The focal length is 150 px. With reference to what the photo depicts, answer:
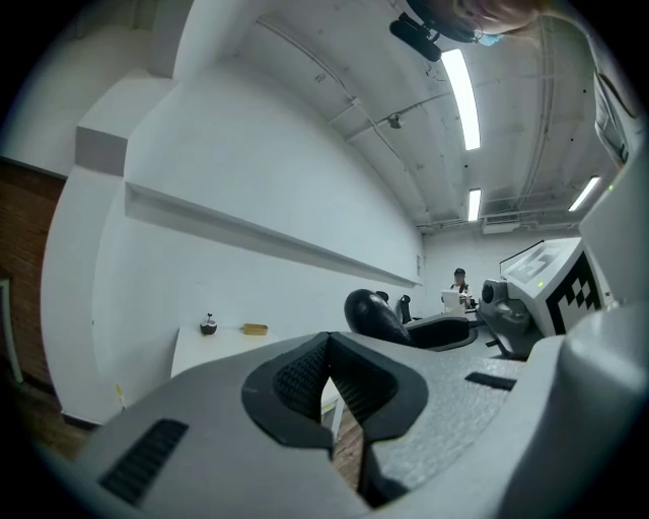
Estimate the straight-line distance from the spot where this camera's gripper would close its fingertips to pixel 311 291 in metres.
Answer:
1.426

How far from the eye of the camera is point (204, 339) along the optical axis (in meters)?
0.664

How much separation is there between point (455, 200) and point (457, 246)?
156.4 cm

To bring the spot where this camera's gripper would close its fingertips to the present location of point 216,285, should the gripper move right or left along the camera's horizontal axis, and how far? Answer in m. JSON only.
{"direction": "left", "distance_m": 0.765}

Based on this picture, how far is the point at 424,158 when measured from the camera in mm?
2157

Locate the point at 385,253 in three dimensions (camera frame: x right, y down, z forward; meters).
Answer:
(0.971, -0.055, 2.403)

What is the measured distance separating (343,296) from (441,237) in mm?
4269

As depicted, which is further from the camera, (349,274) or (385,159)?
(385,159)

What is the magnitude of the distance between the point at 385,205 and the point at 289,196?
6.608 feet

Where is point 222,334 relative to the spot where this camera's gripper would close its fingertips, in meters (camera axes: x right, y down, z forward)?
(-0.673, 0.440, 0.703)

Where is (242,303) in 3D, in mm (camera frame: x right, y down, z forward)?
(-618, 344, 1028)

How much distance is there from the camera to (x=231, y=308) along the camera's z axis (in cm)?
96.9

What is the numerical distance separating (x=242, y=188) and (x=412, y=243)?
150.04 inches

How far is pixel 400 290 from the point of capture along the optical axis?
315.0 cm

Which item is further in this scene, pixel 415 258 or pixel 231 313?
pixel 415 258

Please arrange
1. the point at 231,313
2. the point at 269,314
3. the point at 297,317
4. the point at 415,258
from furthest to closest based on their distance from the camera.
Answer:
the point at 415,258, the point at 297,317, the point at 269,314, the point at 231,313

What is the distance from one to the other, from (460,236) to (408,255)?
2.284m

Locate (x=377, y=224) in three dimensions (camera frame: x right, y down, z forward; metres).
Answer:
(0.802, -0.512, 2.295)

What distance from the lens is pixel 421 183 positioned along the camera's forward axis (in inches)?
108.42

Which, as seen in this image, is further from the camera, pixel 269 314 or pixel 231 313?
pixel 269 314

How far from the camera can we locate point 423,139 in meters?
1.819

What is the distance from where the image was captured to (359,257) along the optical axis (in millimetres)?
1852

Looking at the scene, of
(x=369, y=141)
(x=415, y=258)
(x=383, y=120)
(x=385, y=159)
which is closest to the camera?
(x=383, y=120)

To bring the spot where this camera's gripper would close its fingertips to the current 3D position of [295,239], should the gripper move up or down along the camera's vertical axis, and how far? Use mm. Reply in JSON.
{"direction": "up", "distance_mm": 202}

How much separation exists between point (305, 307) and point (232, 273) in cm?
74.0

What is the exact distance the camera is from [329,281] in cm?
167.5

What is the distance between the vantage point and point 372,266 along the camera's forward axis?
81.25 inches
